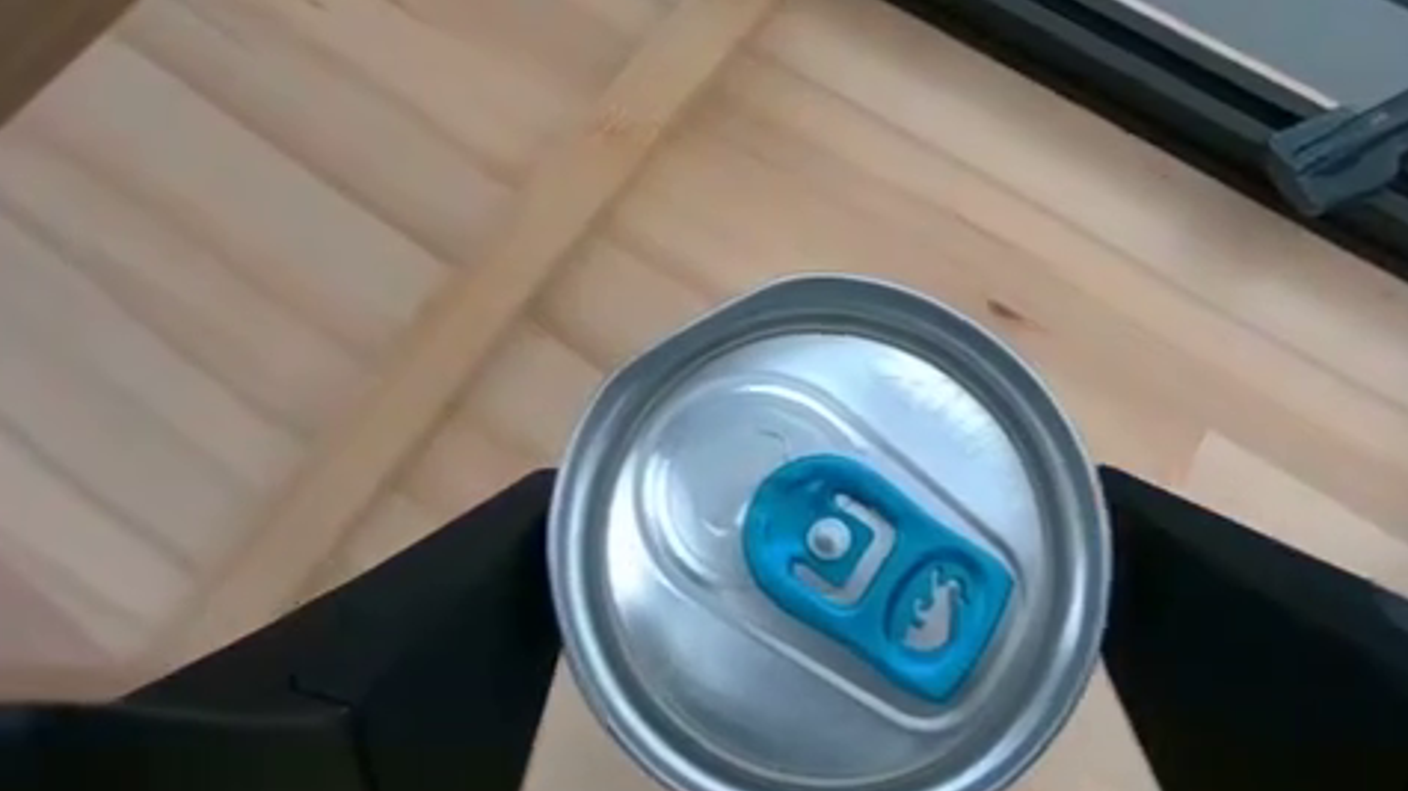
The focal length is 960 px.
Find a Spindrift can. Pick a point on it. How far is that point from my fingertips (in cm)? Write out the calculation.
Where the fingertips would meet: pixel (833, 502), depth ≈ 10.9 cm
Spindrift can: pixel (831, 552), depth ≈ 8.7 cm
Ahead = object depth − fingertip depth = 8.7 − 10.9 = -2.2 cm
Right of the fingertips ≈ -0.2 cm
Down from the fingertips ≈ 0.1 cm
Straight-line distance = √(ahead² + right² + down²) = √((-2.2)² + (-0.2)² + 0.1²) = 2.2 cm
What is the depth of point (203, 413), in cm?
22.7
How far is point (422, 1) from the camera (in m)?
0.270
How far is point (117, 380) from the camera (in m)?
0.230
